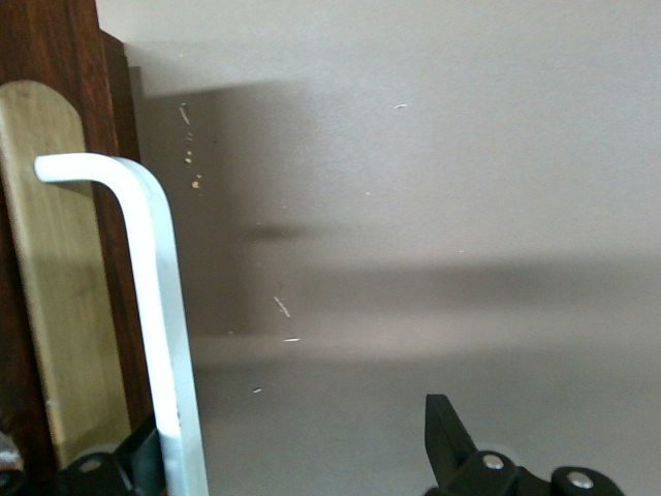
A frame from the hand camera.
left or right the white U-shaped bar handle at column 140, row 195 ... left
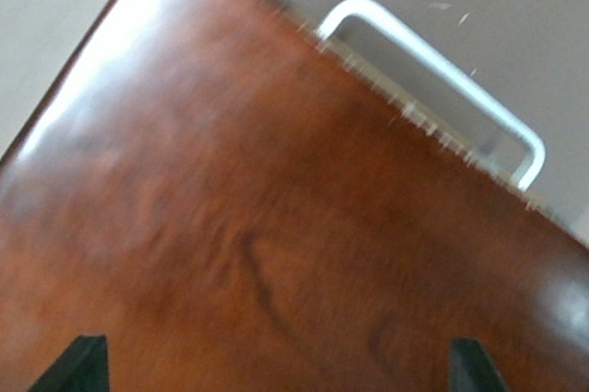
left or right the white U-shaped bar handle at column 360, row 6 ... right
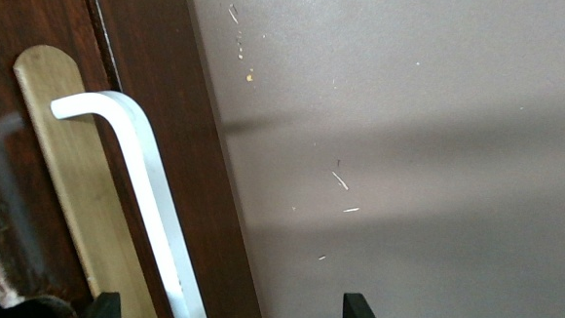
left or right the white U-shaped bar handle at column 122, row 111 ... left
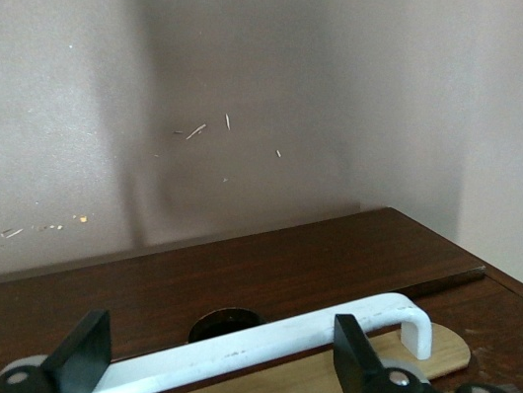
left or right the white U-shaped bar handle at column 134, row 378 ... left
